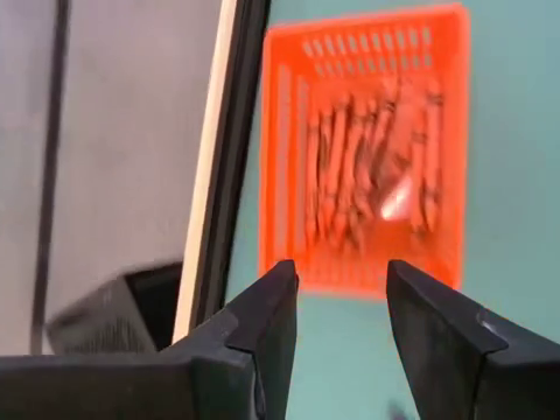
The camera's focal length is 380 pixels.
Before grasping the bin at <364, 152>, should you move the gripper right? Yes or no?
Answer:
Yes.
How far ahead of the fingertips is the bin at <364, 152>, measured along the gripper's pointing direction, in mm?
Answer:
170 mm or so.
